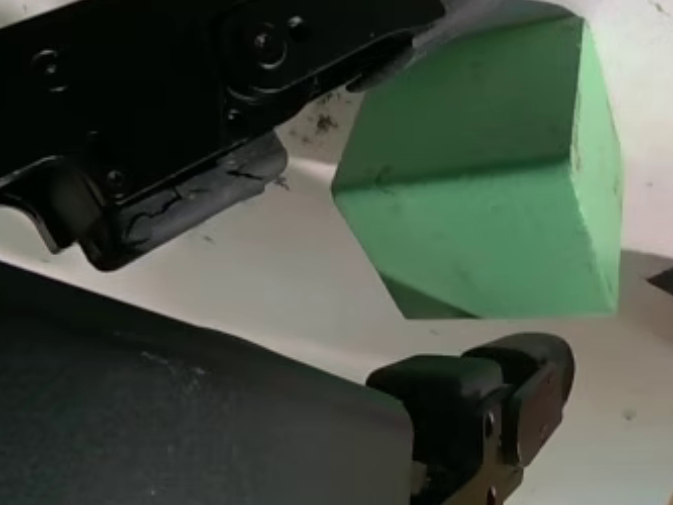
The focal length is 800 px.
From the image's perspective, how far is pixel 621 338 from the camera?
0.817 ft

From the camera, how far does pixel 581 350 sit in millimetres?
260

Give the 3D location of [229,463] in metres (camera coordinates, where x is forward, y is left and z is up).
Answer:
(0.074, 0.010, -0.019)

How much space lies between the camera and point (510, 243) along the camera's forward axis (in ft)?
0.49

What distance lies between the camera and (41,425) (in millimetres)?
61

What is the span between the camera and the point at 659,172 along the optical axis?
193 millimetres

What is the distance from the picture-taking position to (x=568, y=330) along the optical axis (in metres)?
0.25

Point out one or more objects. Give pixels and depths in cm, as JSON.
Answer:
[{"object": "green block", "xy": [490, 192], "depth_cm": 14.0}]

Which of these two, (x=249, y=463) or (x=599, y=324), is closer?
(x=249, y=463)

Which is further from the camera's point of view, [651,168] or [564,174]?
[651,168]

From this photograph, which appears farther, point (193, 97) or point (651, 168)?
point (651, 168)

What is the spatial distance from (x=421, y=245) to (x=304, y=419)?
8.0cm

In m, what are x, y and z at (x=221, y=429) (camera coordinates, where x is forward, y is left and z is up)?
(0.073, 0.010, -0.016)

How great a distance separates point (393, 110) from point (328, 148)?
53mm

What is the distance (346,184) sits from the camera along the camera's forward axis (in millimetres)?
155

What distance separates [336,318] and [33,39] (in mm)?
210

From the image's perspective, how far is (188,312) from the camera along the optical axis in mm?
300

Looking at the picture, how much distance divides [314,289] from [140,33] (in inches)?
7.58
